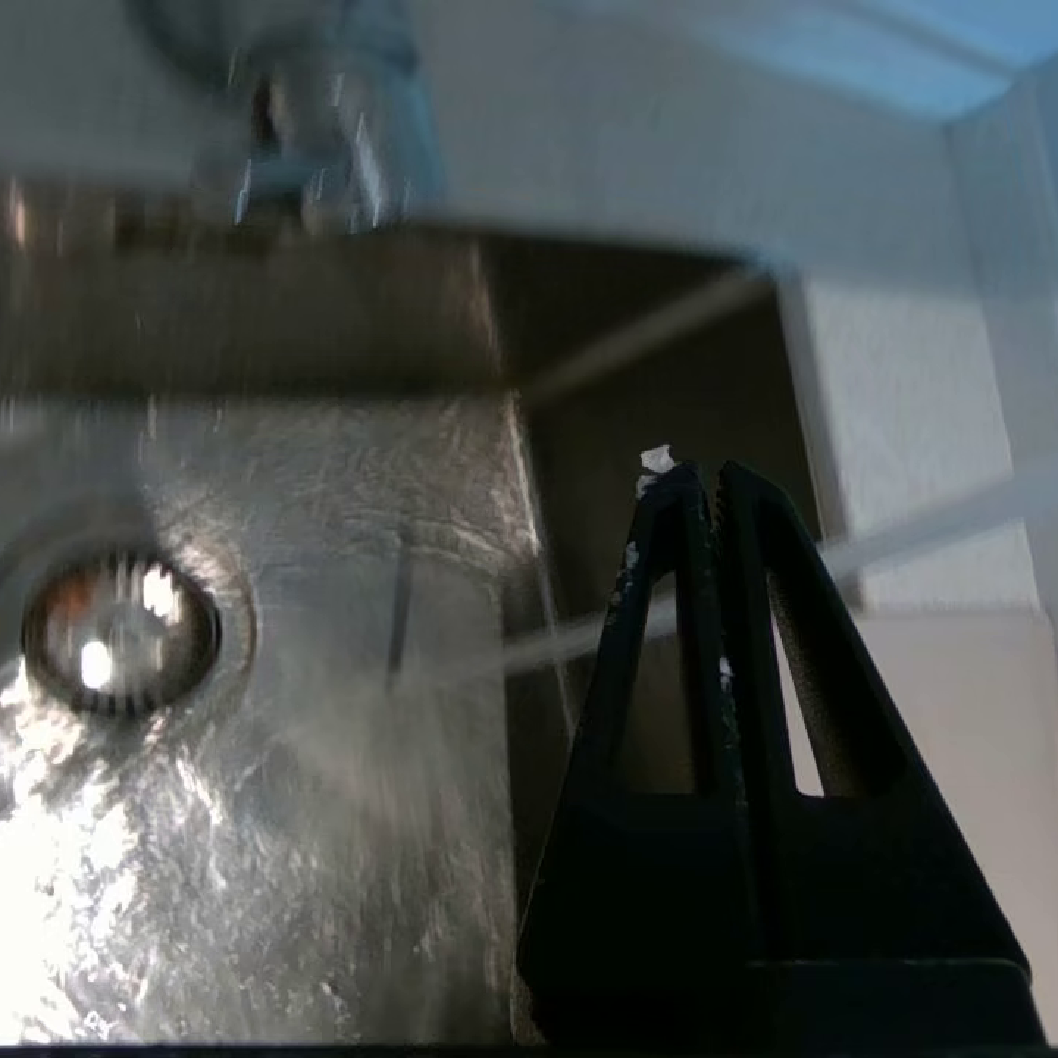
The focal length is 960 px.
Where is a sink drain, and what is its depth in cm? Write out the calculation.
Pixel: (121, 634)
Edges: (104, 713), (136, 553)
Size in the image = sqrt((136 - 104)^2 + (713 - 553)^2) = 163 px
Physical size ≈ 7.8 cm
Depth = focal length * physical size / size in the image = 960 * 7.8 / 163 = 45.9 cm
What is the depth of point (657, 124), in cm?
45.6
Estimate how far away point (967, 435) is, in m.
0.55
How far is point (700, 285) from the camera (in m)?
0.49
